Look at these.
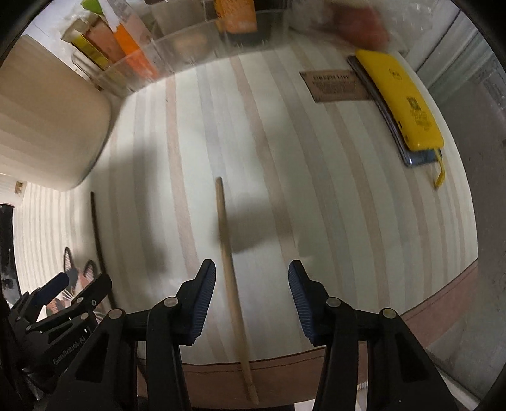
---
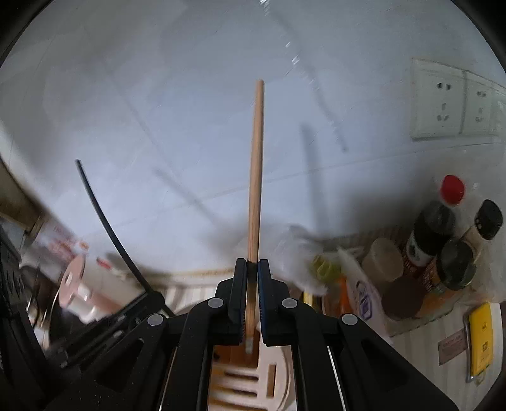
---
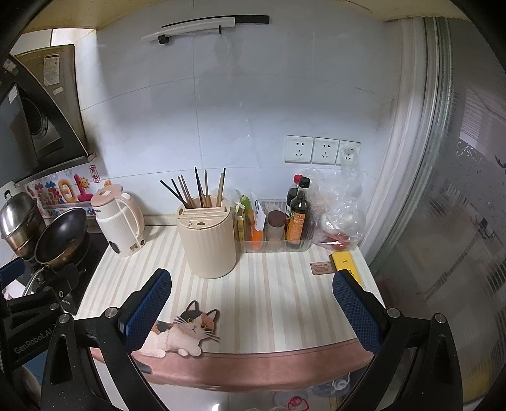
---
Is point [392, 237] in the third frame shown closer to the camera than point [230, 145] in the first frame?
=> No
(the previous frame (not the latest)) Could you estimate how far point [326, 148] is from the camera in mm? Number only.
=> 164
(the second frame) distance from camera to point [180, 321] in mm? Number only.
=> 69
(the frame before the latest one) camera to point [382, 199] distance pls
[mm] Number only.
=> 205
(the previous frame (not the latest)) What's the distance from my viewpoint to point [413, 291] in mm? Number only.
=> 163
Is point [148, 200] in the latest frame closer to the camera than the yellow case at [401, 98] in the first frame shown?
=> No
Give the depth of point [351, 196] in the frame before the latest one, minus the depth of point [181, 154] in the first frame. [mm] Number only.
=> 27
